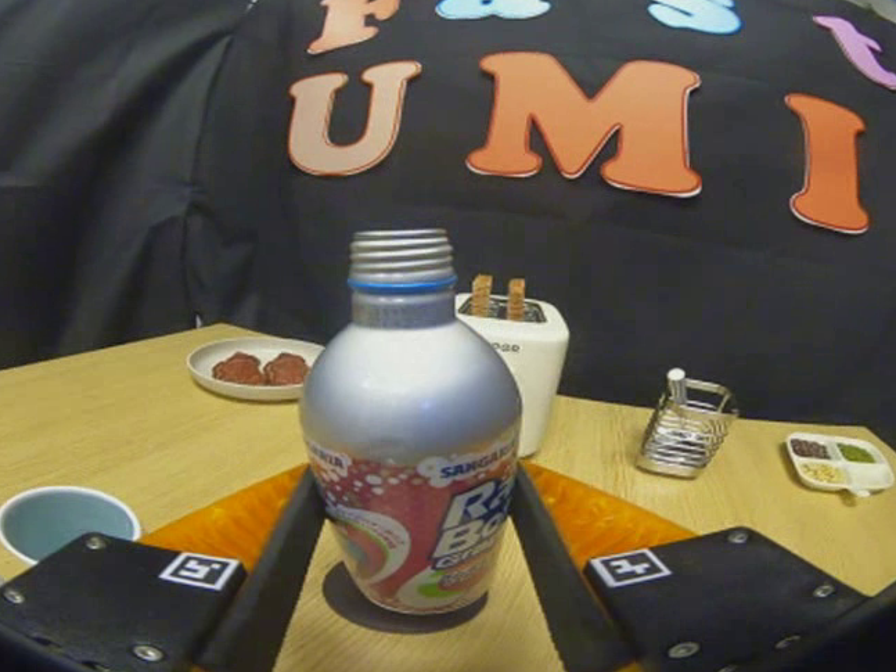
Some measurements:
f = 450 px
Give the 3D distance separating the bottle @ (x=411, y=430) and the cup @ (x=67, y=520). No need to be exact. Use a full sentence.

The distance separating the bottle and the cup is roughly 237 mm.

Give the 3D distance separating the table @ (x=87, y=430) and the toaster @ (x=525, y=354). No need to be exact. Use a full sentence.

The distance separating the table and the toaster is roughly 454 mm.

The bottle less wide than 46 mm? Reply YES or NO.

NO.

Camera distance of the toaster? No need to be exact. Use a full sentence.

From where the picture was taken, the toaster is about 402 mm away.

